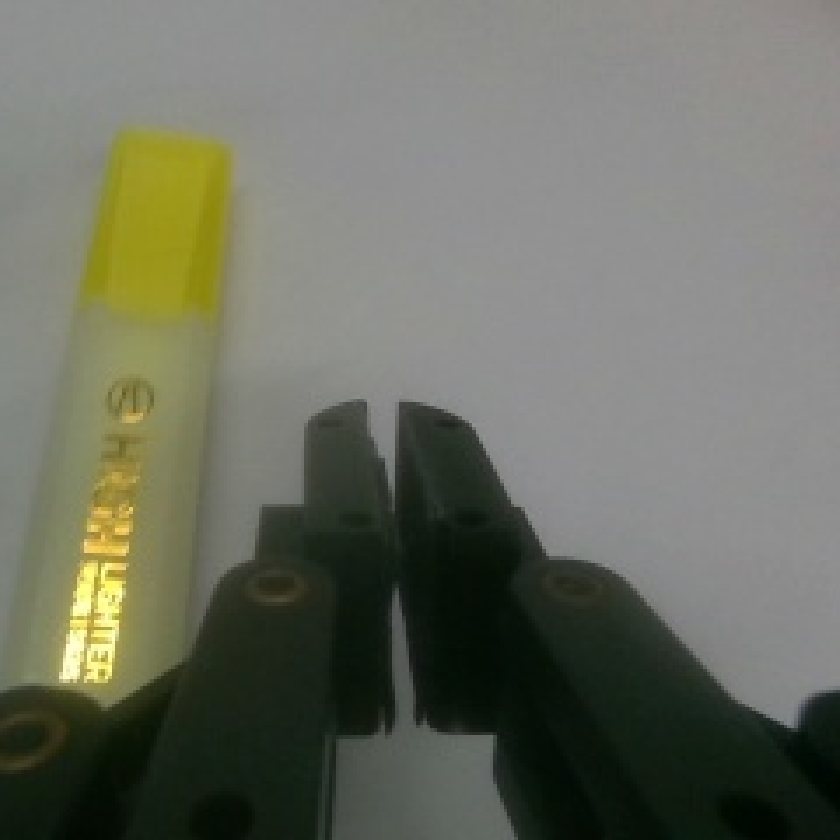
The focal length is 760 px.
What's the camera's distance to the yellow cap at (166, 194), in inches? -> It's about 5.7 inches away.
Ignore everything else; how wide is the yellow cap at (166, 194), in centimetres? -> Approximately 2.3 centimetres.
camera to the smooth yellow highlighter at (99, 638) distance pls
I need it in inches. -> Estimated at 4.6 inches.
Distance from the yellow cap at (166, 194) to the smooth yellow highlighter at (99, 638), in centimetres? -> Roughly 8.2 centimetres.
